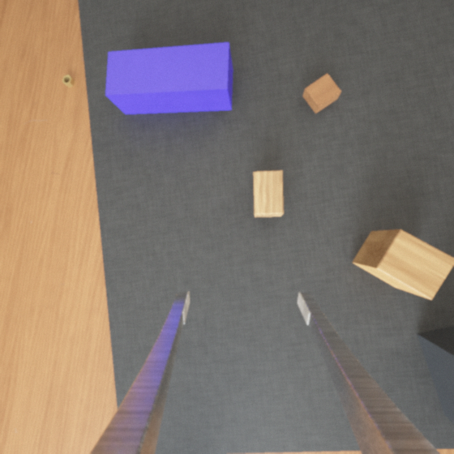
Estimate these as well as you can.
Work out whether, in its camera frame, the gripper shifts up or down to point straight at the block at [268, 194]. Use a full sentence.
In the wrist camera image, pointing straight at the block at [268, 194] requires the gripper to move up.
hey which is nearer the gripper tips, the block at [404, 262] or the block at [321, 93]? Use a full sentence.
Of the block at [404, 262] and the block at [321, 93], the fingers are closer to the block at [404, 262].
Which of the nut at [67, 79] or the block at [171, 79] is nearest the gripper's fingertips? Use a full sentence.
Of the nut at [67, 79] and the block at [171, 79], the one with less distance to the fingertips is the block.
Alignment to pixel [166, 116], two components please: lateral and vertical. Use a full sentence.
In the wrist camera view, aligning the jaws with pixel [166, 116] takes a move of 70 millimeters left and 105 millimeters up.
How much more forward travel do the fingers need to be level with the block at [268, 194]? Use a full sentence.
Measured along the approach axis, the fingertips are short of the block at [268, 194] by 82 millimeters.
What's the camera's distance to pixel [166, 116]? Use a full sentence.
From where the picture was taken, pixel [166, 116] is about 228 millimeters away.
